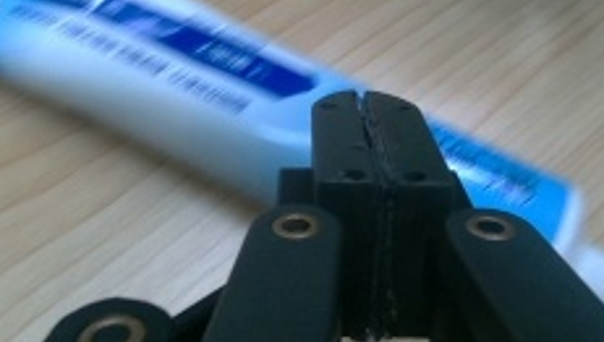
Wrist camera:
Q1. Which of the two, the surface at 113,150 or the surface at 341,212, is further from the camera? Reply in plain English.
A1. The surface at 113,150 is further.

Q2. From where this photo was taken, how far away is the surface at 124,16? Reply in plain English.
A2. It's 15.2cm away.

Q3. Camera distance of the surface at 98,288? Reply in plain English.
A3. The surface at 98,288 sits about 14.8cm away.

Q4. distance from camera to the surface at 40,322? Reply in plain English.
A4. It's about 14.4cm away.

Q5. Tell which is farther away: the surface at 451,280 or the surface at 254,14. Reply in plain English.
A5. Probably the surface at 254,14.

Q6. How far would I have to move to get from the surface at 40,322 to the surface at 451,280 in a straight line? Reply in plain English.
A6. About 11.2cm, straight-line.

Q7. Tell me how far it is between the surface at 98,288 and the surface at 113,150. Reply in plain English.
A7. About 3.9cm.

